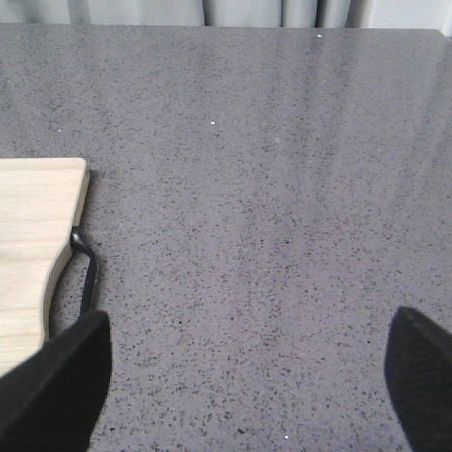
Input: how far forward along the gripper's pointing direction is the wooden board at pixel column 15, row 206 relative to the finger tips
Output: around 9.5 inches
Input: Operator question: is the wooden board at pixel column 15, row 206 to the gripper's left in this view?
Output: yep
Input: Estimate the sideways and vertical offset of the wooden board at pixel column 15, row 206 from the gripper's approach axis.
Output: left by 7.2 inches, down by 1.9 inches
